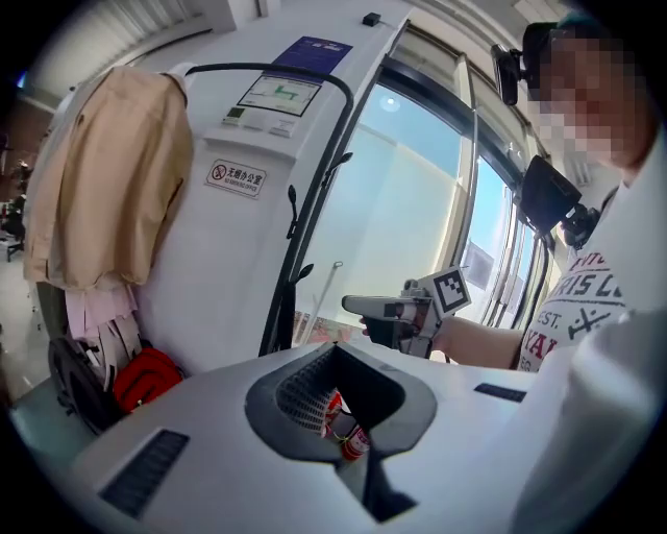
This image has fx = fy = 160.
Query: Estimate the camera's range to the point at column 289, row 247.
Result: Estimated at 13.2 inches.
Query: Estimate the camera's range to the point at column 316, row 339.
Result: Estimated at 45.0 inches.
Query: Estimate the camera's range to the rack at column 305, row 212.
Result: Estimated at 13.0 inches.
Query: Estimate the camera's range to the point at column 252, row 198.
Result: Estimated at 20.6 inches.
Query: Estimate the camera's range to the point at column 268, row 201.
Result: Estimated at 21.0 inches.
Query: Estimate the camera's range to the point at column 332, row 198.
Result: Estimated at 34.1 inches.
